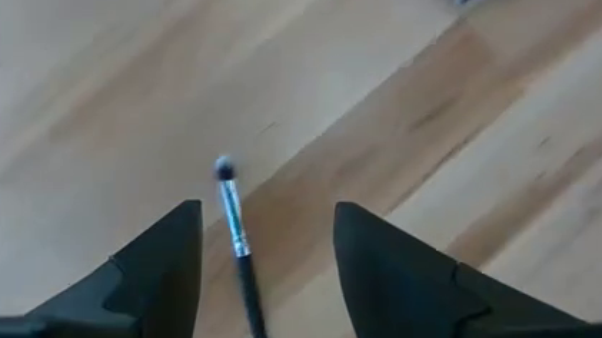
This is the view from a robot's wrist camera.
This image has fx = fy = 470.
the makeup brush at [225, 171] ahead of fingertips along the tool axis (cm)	8
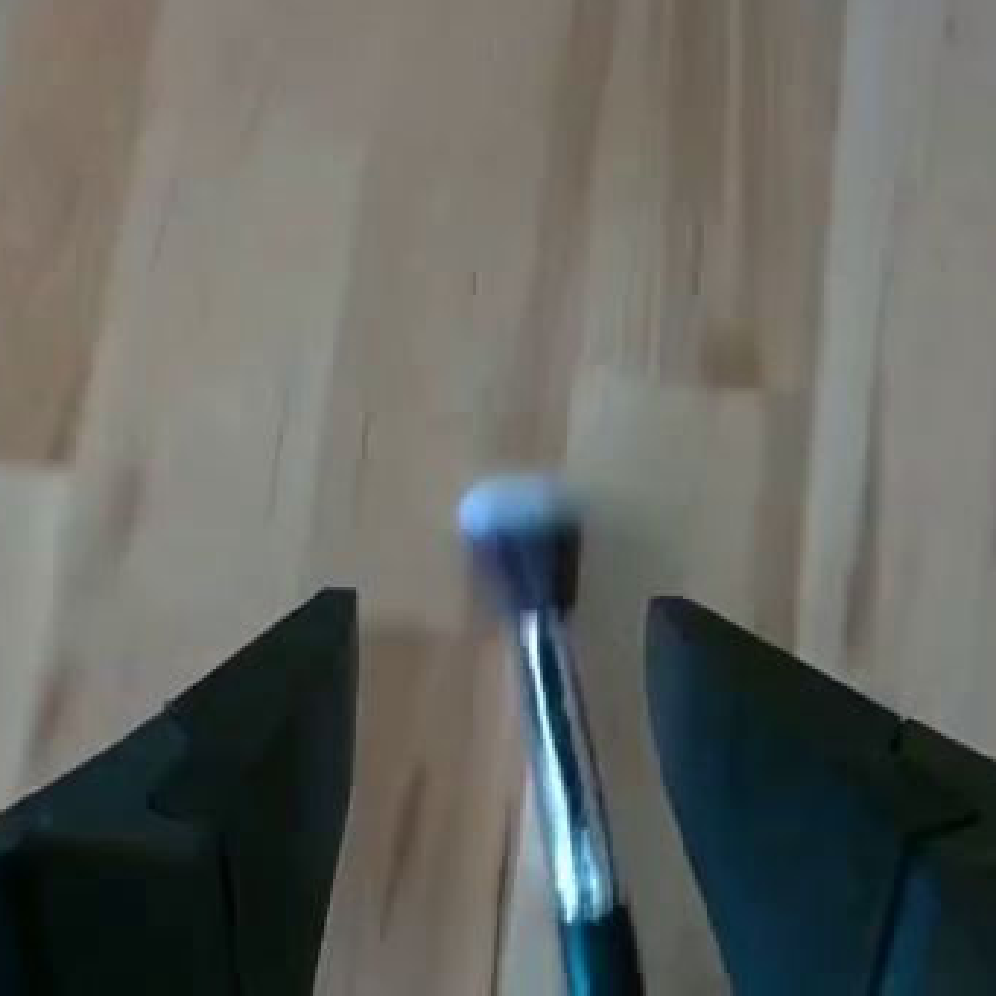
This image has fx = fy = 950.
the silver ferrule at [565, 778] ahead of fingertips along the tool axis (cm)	3
